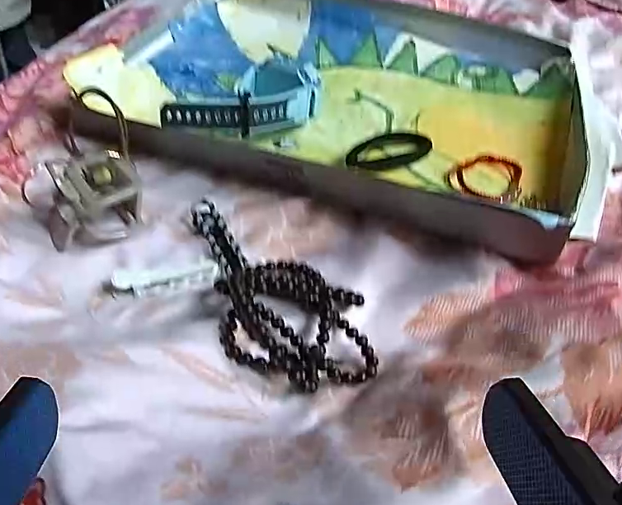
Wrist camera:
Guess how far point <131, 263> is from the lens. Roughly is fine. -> approximately 26 centimetres
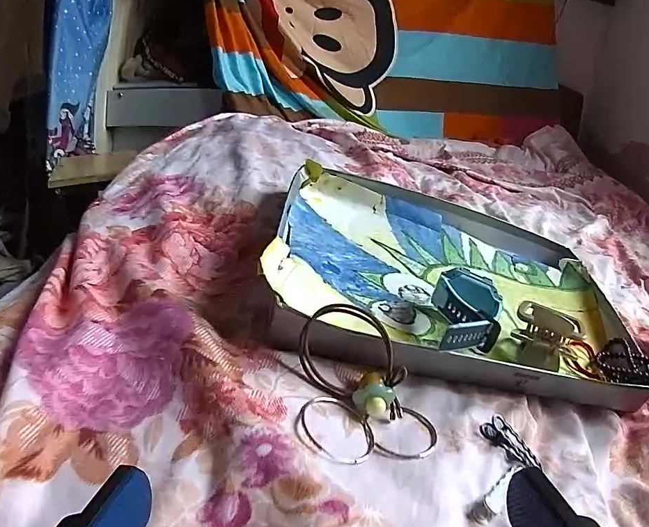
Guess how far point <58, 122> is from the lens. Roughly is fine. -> approximately 86 centimetres
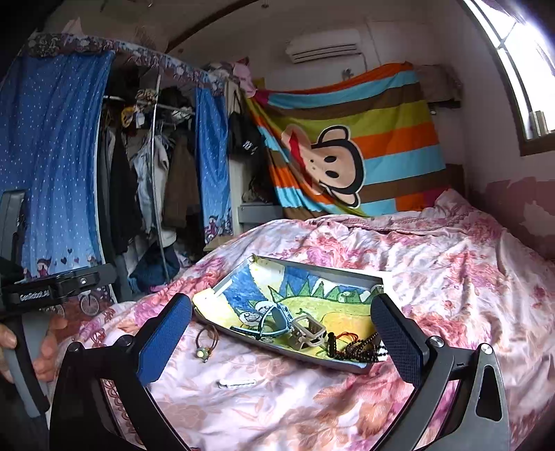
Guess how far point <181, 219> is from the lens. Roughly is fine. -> approximately 111 centimetres
